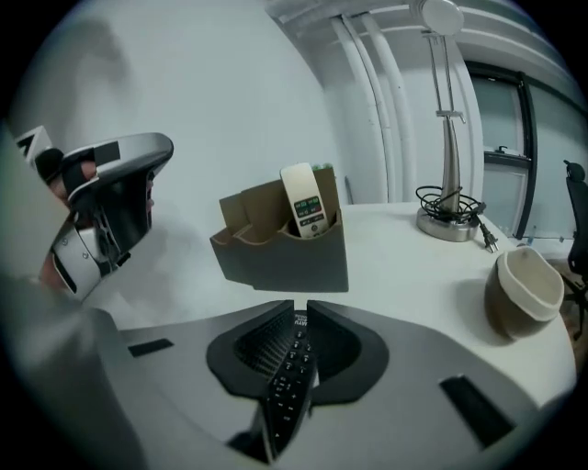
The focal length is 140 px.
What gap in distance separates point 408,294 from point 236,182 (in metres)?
0.40

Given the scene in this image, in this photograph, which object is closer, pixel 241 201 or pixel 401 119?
pixel 241 201

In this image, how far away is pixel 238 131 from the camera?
0.993 feet

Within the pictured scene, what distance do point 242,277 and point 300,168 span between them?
0.711ft

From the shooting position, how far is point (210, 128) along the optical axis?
0.24 metres

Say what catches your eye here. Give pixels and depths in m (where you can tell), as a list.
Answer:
- white remote (303, 200): 0.176 m
- container (275, 251): 0.192 m
- black remote control (289, 381)
- cup (525, 289)

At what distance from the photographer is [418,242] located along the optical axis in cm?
22.2

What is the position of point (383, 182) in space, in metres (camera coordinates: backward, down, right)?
(-0.796, -0.331, 0.574)

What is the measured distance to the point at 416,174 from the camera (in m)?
0.69

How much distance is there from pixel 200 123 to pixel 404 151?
3.244ft

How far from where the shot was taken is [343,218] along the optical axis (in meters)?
0.42

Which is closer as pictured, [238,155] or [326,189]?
[326,189]

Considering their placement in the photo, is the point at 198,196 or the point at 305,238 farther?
the point at 198,196

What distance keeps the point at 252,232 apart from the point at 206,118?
28.6cm

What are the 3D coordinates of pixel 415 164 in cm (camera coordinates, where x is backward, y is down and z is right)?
(-64.5, -41.7, 73.4)

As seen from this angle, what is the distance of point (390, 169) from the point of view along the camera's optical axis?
736 millimetres

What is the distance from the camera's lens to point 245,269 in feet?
0.73

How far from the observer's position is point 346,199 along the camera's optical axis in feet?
3.74
